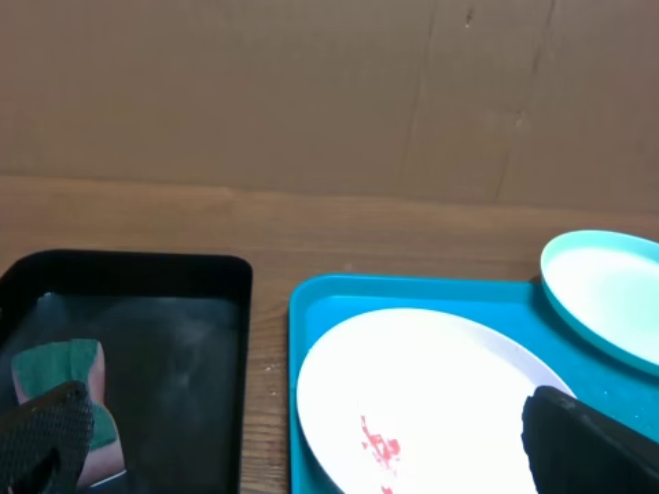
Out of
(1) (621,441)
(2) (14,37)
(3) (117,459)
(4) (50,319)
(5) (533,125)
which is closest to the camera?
(1) (621,441)

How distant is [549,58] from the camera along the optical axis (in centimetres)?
56.6

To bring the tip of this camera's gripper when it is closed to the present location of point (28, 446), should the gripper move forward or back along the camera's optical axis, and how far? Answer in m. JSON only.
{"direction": "back", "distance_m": 0.024}

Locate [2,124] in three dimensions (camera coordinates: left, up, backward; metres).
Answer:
(0.422, 0.158, -0.551)

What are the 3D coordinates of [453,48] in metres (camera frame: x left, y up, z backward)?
(-0.152, 0.244, -0.552)

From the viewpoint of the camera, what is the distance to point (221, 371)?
313mm

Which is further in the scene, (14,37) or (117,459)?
(14,37)

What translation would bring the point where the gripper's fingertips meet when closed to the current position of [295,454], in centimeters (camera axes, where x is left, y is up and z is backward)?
(1.4, -8.3, -15.4)

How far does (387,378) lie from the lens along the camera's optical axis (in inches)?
12.60

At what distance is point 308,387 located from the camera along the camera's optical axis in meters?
0.284

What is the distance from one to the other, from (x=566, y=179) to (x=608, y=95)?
11.8 centimetres

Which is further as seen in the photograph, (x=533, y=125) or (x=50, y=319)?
(x=533, y=125)

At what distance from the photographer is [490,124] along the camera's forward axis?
60.1 centimetres

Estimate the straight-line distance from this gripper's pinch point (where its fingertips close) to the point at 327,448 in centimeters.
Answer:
17.5

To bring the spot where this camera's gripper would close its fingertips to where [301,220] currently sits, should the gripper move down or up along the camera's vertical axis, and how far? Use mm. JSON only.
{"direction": "up", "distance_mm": 66}

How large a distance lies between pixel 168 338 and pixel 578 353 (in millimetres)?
332

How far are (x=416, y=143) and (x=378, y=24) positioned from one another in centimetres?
15.8

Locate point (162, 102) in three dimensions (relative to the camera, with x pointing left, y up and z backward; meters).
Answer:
(0.212, 0.183, -0.555)

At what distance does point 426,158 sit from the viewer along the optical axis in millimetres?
617

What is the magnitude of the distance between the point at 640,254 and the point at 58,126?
0.695 meters

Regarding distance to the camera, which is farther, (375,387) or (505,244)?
(505,244)

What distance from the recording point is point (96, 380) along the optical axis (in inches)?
10.73

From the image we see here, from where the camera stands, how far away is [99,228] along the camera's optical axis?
477mm

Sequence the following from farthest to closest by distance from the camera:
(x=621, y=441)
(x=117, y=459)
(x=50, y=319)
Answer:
(x=50, y=319) > (x=117, y=459) > (x=621, y=441)

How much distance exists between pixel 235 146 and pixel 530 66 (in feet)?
1.280

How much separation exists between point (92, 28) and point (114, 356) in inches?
16.03

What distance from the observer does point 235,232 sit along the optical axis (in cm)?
49.9
